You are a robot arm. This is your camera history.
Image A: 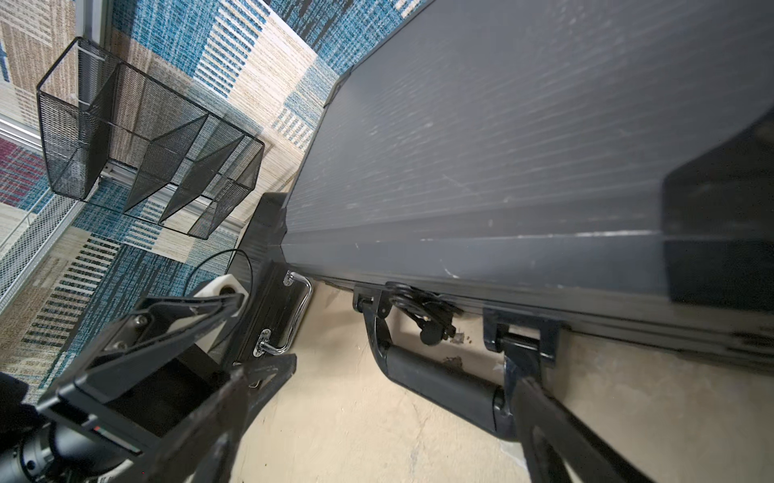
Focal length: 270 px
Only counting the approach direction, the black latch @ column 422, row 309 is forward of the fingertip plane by 2.6 inches.
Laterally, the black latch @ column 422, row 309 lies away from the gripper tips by 0.9 inches right.
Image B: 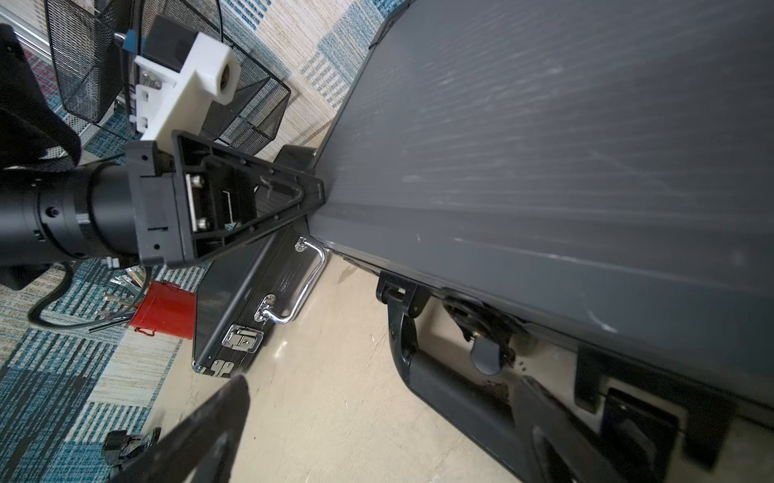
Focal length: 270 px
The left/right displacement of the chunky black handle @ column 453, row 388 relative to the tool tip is 1.5 inches right.
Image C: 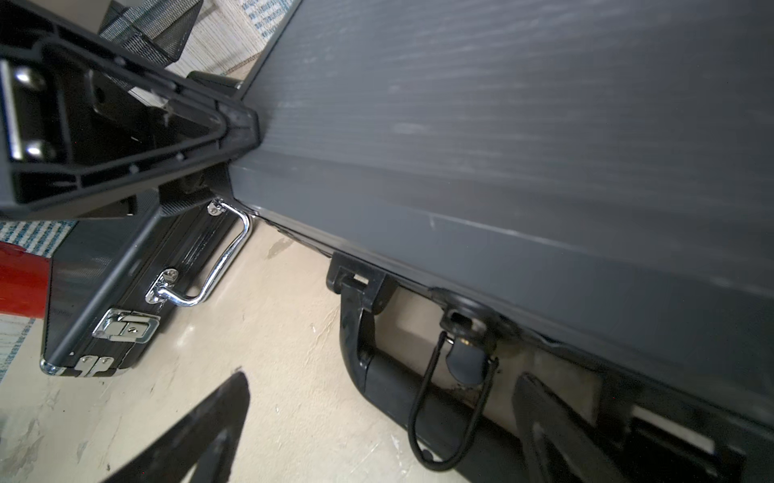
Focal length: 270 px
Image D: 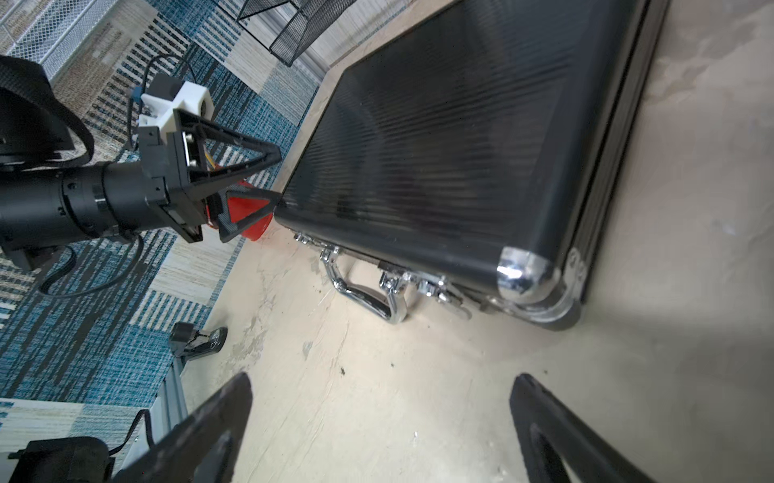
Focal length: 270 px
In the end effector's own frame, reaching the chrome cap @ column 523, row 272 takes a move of 1.9 inches right, 1.4 inches up and 0.7 inches forward.
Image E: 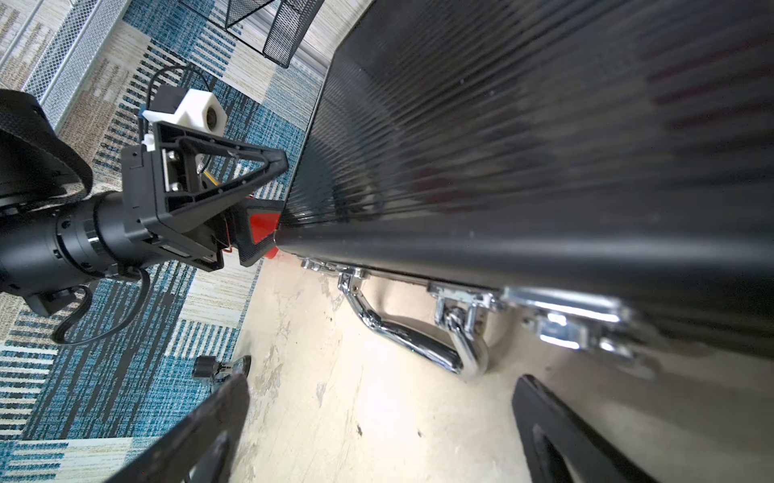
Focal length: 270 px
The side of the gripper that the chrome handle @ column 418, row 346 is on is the right.
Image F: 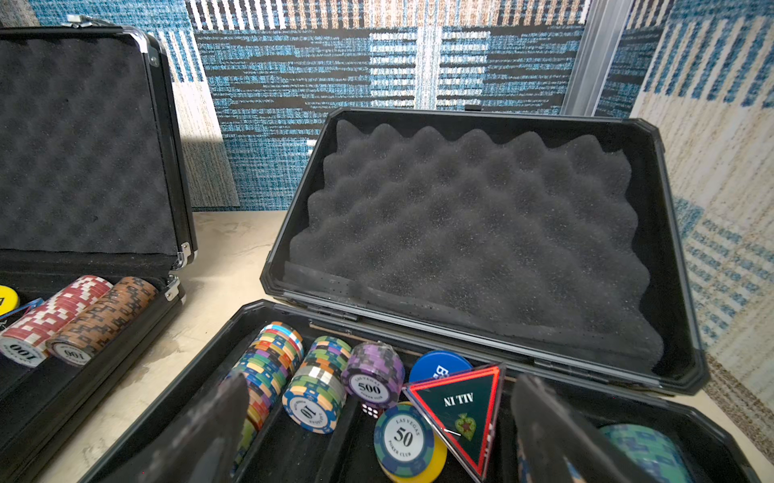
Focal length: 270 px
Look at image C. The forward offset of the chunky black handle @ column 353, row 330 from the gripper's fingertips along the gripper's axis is 1.9 inches.
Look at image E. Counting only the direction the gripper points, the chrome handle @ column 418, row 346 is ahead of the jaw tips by 1.8 inches.
